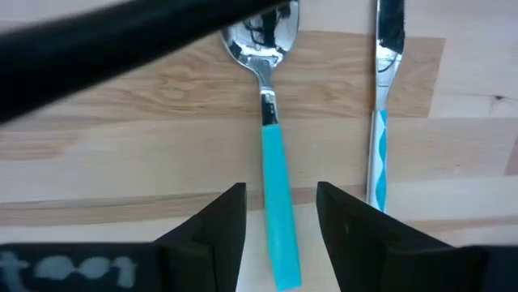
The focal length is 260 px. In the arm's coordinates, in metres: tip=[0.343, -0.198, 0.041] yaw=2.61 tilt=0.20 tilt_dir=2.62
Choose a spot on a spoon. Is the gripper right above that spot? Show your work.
Spoon: at (271, 139)
Going straight down, the gripper lands at: (261, 153)
Gap right in the picture ≈ 0.006 m
Gap up in the picture ≈ 0.008 m
Picture right, in the arm's axes = (cos(yaw), sin(yaw)) = (cos(2.61), sin(2.61)) = (-0.862, 0.507)
Picture up, in the arm's axes = (-sin(yaw), cos(yaw)) = (-0.507, -0.862)
Move = gap right · picture right + gap up · picture up = 0.006 · (-0.862, 0.507) + 0.008 · (-0.507, -0.862) = (-0.009, -0.004) m
Goal = tip + move = (0.343, -0.198) + (-0.009, -0.004) = (0.334, -0.202) m
Length of the move = √((-0.009)² + (-0.004)²) = 0.010 m
Lined up (within 0.02 m)? 0.010 < 0.02, so yes
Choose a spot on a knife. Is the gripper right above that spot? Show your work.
Knife: at (383, 122)
Going straight down, the gripper lands at: (261, 153)
Gap right in the picture ≈ 0.076 m
Gap up in the picture ≈ 0.015 m
Picture right, in the arm's axes = (cos(yaw), sin(yaw)) = (cos(2.61), sin(2.61)) = (-0.862, 0.507)
Picture up, in the arm's axes = (-sin(yaw), cos(yaw)) = (-0.507, -0.862)
Move = gap right · picture right + gap up · picture up = 0.076 · (-0.862, 0.507) + 0.015 · (-0.507, -0.862) = (-0.073, 0.026) m
Goal = tip + move = (0.343, -0.198) + (-0.073, 0.026) = (0.270, -0.172) m
Length of the move = √((-0.073)² + 0.026²) = 0.077 m
Lined up (within 0.02 m)? 0.077 ≥ 0.02, so no
